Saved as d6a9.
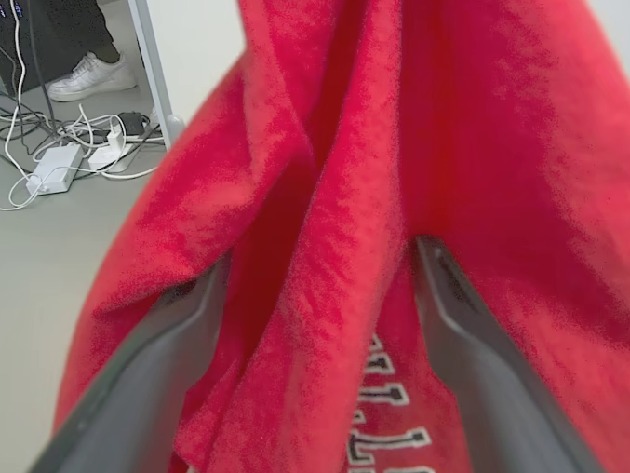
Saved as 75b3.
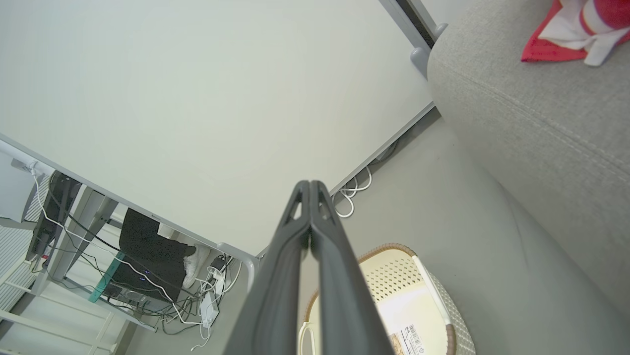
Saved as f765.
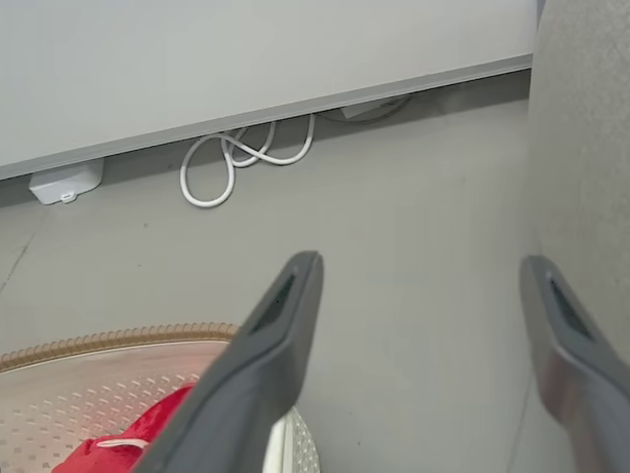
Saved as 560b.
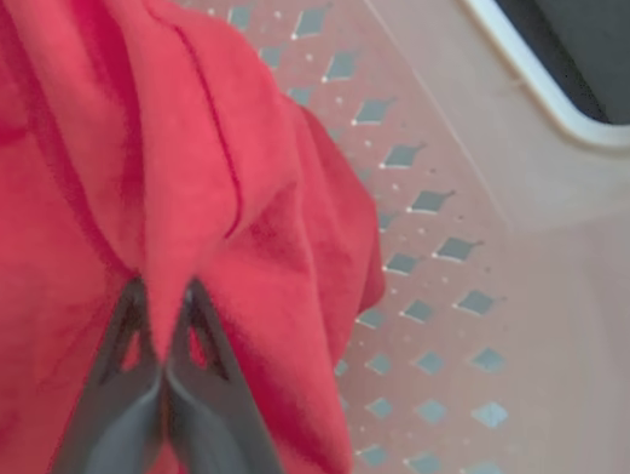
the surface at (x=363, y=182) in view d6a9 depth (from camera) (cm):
8.2
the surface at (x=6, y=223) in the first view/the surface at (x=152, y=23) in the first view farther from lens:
surface at (x=6, y=223) in the first view
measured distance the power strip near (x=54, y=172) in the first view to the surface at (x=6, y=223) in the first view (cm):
19.3
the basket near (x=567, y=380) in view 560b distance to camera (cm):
12.9
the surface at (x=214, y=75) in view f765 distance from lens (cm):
65.9
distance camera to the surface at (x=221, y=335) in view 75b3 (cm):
107.5
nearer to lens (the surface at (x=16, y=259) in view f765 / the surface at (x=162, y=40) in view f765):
surface at (x=162, y=40) in view f765
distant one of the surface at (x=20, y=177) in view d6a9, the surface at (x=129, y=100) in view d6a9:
surface at (x=129, y=100) in view d6a9
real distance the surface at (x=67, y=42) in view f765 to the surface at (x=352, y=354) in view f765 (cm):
48.5
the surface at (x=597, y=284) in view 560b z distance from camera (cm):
12.6
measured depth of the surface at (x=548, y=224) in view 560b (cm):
12.9
